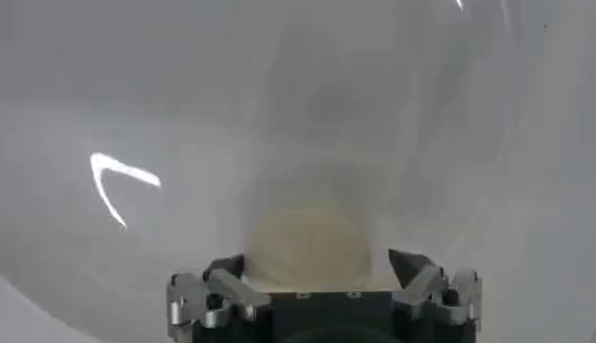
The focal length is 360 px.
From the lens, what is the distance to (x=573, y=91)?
0.248 m

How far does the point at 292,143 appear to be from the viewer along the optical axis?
0.218 metres

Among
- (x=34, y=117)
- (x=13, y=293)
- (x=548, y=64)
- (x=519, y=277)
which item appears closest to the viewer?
(x=34, y=117)

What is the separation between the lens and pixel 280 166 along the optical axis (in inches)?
8.67

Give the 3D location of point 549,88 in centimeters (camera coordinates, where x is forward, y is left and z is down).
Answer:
(24.3, -17.7, -5.8)

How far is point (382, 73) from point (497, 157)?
10.8 cm

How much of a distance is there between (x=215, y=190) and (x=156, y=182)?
0.112 feet

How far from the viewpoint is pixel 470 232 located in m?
0.260

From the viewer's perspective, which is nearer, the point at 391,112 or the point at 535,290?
the point at 391,112

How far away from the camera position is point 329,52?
20.7 cm

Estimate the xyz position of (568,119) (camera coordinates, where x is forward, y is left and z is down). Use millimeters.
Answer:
(253, -197, -38)

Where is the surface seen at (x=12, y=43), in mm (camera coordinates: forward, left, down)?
(175, 141, -63)

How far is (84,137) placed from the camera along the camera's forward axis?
19.4cm

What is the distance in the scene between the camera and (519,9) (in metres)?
0.225

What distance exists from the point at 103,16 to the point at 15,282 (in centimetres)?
15.5

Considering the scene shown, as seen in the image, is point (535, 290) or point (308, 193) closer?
point (308, 193)

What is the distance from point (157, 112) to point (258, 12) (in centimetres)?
7.9

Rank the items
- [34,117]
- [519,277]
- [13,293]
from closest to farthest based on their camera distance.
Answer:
[34,117]
[13,293]
[519,277]

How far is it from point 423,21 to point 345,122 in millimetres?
75

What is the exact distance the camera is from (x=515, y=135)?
0.247 meters

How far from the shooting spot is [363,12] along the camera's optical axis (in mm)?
204

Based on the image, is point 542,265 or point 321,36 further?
point 542,265

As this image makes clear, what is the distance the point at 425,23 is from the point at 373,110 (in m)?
0.058
